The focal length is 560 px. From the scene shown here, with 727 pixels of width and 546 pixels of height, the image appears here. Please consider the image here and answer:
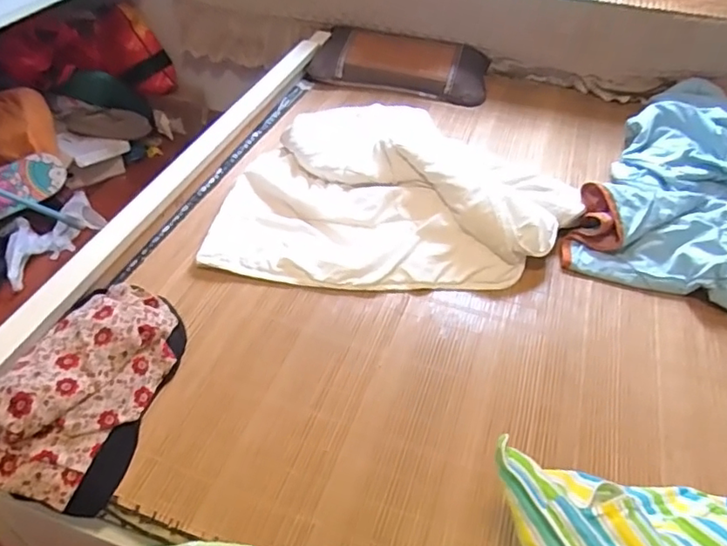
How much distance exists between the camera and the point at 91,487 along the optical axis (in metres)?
0.749

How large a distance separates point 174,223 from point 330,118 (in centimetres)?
45.0

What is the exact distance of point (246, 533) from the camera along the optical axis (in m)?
0.708

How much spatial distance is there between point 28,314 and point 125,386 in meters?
0.213

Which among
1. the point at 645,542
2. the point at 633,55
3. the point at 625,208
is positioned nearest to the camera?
the point at 645,542

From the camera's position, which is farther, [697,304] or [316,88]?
[316,88]

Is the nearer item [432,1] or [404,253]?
[404,253]

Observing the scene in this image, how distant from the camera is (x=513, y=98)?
1.612m

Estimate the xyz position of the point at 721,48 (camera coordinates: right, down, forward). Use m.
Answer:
(0.932, -0.585, 1.449)

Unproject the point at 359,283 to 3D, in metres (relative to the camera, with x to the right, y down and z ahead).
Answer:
(-0.007, 0.020, 1.028)

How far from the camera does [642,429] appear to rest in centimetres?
84.1

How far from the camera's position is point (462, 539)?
0.712 metres

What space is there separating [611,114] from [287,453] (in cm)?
134.5

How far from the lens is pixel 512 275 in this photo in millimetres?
1059

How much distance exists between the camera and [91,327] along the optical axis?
838 mm

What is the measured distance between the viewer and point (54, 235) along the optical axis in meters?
1.668

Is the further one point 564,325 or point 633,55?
point 633,55

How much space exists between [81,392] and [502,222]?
753mm

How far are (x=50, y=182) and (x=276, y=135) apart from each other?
767 millimetres

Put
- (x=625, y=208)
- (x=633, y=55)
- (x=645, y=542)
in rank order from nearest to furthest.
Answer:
(x=645, y=542), (x=625, y=208), (x=633, y=55)

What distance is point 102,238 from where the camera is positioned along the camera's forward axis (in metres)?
1.009

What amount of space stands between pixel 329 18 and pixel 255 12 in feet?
0.810

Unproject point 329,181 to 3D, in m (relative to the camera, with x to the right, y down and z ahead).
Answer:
(-0.076, -0.201, 1.230)
